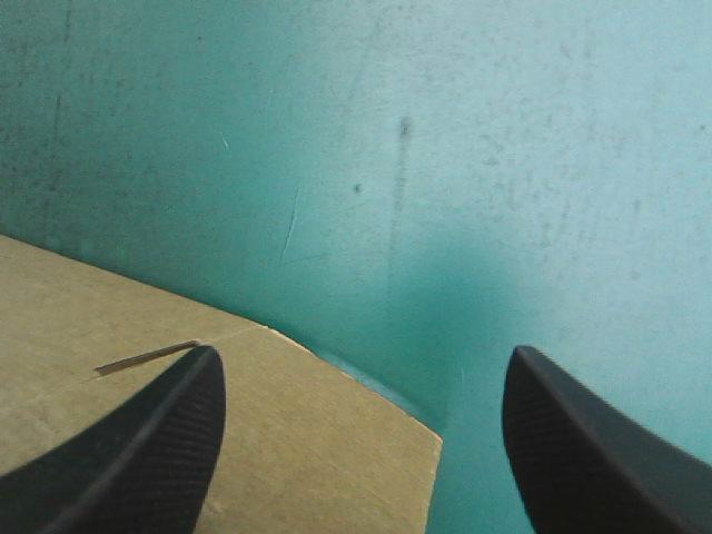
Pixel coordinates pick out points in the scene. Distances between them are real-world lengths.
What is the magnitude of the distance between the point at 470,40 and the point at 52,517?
0.849ft

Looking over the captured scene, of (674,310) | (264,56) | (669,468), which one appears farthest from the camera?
(264,56)

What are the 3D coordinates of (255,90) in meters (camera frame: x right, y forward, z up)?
(-0.052, 0.289, 0.079)

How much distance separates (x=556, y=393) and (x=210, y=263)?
22.7 cm

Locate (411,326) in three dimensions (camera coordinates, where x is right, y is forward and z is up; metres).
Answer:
(0.028, 0.273, -0.042)

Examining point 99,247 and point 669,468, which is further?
point 99,247

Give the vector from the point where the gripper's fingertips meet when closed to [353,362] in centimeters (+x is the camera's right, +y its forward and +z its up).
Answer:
(-0.2, 15.6, -2.9)

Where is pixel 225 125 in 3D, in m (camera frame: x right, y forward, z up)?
(-0.069, 0.292, 0.062)

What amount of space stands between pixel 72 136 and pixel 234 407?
0.20 meters

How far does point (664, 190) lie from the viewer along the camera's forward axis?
0.25m

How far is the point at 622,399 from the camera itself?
25.5 cm

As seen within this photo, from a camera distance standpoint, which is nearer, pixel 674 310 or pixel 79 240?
pixel 674 310

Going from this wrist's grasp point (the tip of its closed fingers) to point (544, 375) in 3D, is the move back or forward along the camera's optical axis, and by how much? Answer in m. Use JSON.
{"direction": "back", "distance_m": 0.019}

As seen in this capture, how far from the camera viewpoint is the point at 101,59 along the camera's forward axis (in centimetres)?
30.5

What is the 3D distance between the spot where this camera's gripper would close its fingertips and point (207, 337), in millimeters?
148

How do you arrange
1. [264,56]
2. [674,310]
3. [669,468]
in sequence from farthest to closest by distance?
[264,56]
[674,310]
[669,468]

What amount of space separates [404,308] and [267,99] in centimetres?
12.9

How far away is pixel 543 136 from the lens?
261 mm

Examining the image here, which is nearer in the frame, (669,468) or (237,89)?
(669,468)

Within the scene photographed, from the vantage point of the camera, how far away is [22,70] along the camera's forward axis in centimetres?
31.5

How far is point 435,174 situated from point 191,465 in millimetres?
197

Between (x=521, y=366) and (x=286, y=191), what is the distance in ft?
0.65

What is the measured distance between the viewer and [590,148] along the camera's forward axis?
0.845 feet

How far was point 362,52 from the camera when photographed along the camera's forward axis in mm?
278

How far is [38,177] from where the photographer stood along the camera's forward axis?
0.31 m

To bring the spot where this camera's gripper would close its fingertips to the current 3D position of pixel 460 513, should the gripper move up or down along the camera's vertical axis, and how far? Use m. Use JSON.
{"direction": "down", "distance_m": 0.100}

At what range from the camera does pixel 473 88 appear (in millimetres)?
267
